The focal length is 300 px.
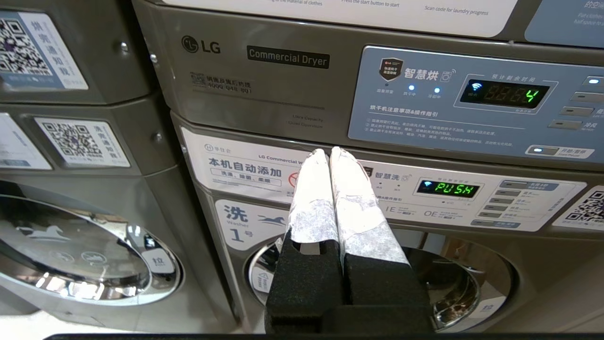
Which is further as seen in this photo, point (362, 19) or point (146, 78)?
point (146, 78)

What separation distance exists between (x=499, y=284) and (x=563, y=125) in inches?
15.90

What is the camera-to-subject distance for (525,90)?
0.893 feet

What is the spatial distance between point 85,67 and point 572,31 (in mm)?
461

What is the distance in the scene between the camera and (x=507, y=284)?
22.54 inches

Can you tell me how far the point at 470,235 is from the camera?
0.448m

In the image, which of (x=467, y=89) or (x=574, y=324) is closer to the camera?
(x=467, y=89)

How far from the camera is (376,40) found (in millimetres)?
255

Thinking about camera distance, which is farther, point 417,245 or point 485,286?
point 485,286

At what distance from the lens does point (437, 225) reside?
17.09 inches

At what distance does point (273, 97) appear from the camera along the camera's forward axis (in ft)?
1.022

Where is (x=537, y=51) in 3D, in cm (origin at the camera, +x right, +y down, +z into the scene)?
(18.8, -9.5, 24.6)

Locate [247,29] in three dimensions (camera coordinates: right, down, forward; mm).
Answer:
(-49, -121, 265)

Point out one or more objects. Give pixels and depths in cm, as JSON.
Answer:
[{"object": "grey LG control panels", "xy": [283, 85], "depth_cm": 29.8}]

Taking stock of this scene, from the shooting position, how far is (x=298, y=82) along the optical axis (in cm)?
29.4

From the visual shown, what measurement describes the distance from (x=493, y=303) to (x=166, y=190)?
0.674 meters

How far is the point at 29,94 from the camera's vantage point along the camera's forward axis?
36.9 cm

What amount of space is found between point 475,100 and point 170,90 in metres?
0.318
